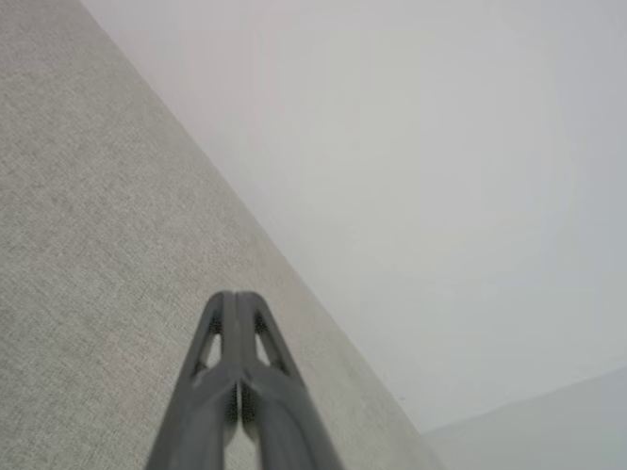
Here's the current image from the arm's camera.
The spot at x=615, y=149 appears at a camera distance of 24.2 inches.
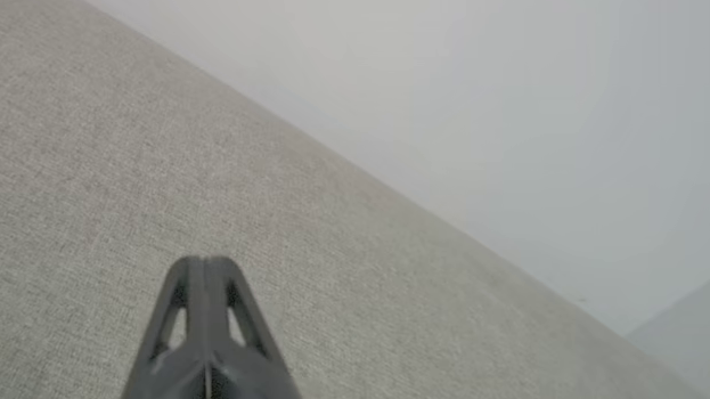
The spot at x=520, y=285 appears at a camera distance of 20.5 inches.
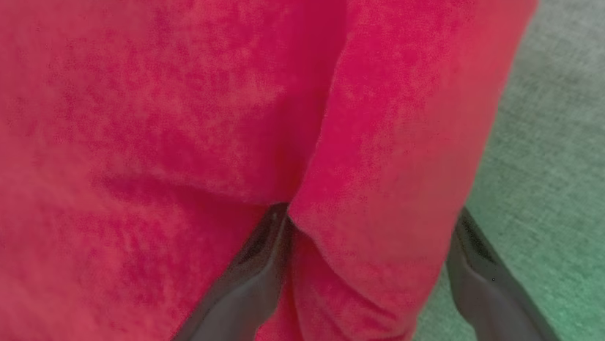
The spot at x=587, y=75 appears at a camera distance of 2.6 inches.
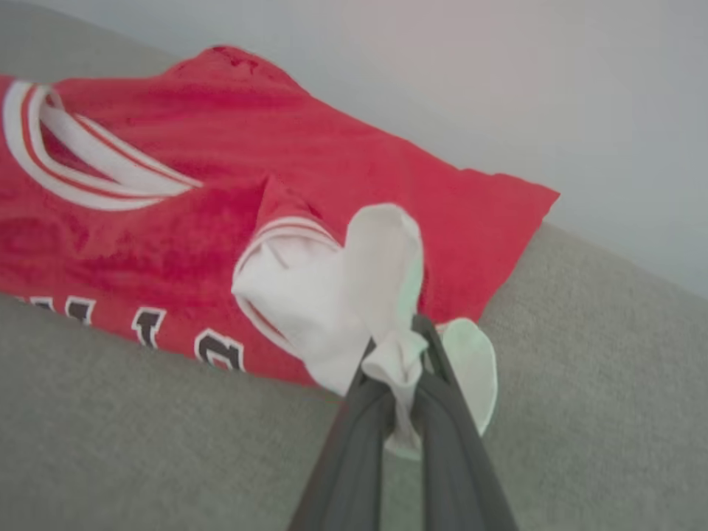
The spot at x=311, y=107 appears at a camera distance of 11.3 inches.
